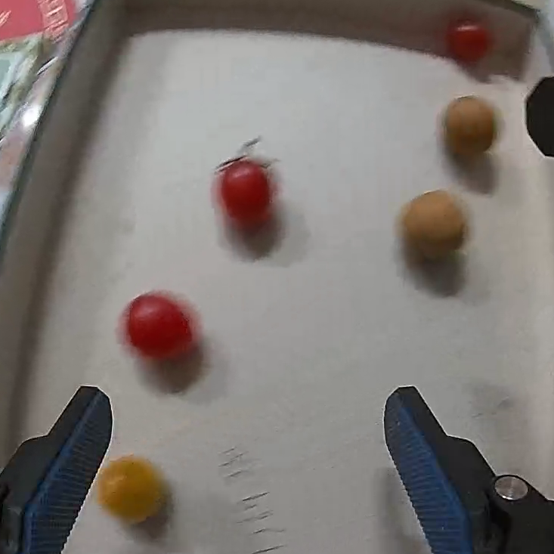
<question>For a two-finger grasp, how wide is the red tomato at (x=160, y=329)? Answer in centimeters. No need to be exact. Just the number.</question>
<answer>2</answer>
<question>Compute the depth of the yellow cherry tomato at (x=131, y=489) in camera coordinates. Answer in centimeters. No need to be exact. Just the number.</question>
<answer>13</answer>
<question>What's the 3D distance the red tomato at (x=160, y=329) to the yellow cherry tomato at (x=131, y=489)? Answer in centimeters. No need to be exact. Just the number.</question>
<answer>5</answer>
